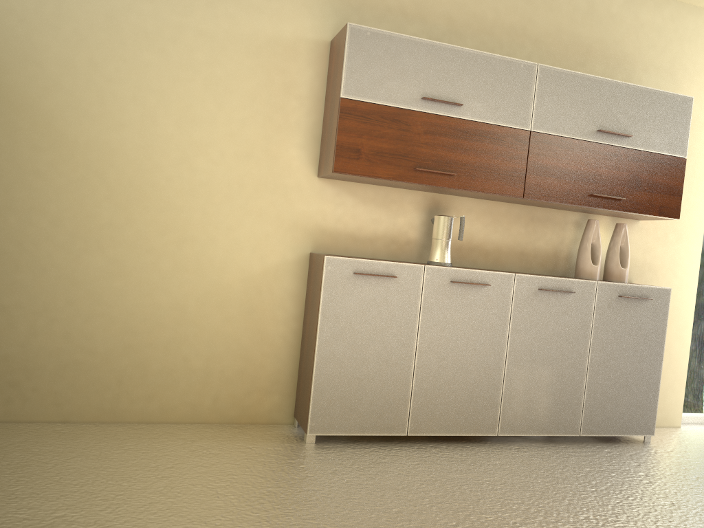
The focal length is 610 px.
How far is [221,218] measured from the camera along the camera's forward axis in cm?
339

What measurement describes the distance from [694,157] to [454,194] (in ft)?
6.38

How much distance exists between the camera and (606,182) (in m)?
3.72

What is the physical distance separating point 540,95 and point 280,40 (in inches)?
60.1

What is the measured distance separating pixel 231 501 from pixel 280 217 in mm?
1595

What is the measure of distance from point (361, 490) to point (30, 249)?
2.04 m

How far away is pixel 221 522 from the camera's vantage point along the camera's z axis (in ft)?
7.52

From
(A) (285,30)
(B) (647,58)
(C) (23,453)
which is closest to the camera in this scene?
(C) (23,453)

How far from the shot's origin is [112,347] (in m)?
3.26

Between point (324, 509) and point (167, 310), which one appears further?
point (167, 310)

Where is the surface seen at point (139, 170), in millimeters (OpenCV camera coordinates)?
(-1134, -500, 3251)

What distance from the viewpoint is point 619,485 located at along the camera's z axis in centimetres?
311

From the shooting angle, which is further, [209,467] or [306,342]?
[306,342]

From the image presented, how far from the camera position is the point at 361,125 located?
10.6 feet

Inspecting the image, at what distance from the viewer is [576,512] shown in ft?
8.91

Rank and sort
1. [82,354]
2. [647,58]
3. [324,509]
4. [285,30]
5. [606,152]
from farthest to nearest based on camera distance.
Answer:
[647,58]
[606,152]
[285,30]
[82,354]
[324,509]

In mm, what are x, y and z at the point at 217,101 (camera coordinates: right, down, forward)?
(-738, -893, 3348)

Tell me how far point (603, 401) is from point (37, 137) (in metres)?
3.59

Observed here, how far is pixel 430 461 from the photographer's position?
319cm

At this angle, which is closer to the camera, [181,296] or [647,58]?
[181,296]

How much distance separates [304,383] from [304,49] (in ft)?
6.20

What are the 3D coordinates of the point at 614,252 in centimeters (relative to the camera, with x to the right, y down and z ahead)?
(170, -7, 395)

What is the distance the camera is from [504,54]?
12.6 feet
